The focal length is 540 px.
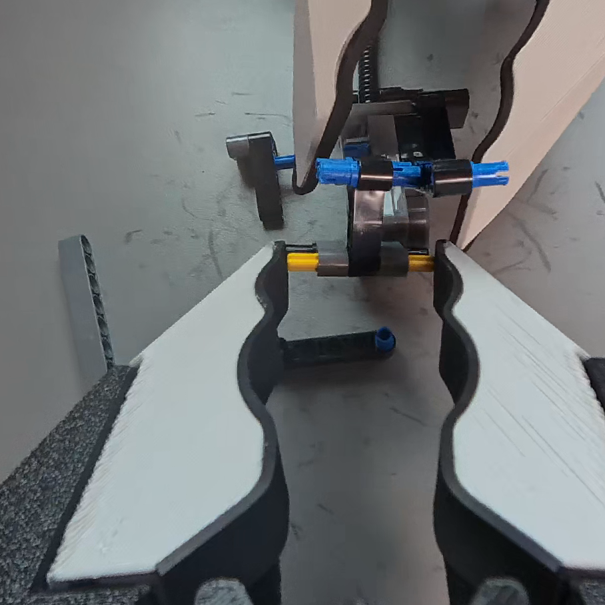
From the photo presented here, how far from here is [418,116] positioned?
0.522 feet

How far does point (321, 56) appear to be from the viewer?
0.137 meters

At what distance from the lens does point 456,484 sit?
70 millimetres

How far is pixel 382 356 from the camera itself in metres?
0.171

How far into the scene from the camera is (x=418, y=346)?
0.173 meters

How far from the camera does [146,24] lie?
0.238m

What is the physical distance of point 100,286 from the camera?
0.645 feet

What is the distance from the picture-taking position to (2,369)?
0.190m

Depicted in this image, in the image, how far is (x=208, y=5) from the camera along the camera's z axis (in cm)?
23.8
